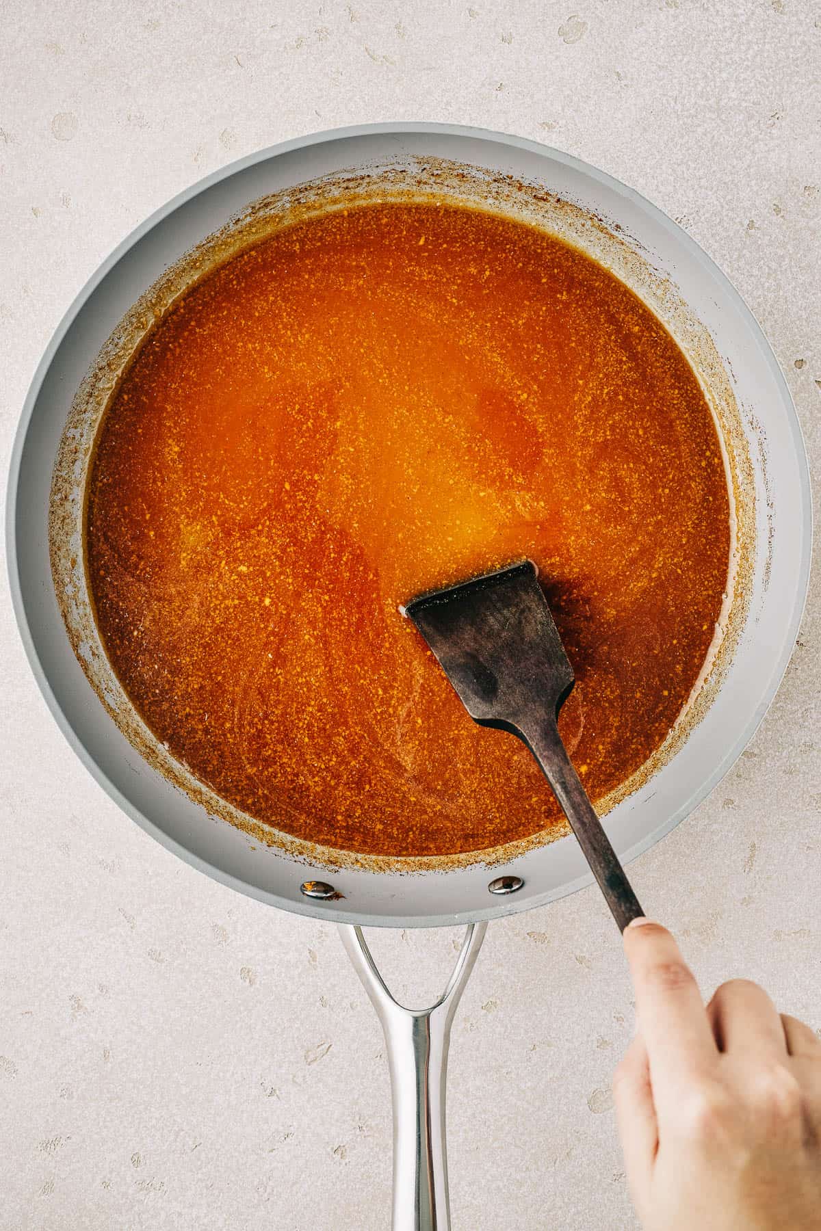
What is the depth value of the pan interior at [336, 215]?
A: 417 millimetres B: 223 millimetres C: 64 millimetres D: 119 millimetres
A
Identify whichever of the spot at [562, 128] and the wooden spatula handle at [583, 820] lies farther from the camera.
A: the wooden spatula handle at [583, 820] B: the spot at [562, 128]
B
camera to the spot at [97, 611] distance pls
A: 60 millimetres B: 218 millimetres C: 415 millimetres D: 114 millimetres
C
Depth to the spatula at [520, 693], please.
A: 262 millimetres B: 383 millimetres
B
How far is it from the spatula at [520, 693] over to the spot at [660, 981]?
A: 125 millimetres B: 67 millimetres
A
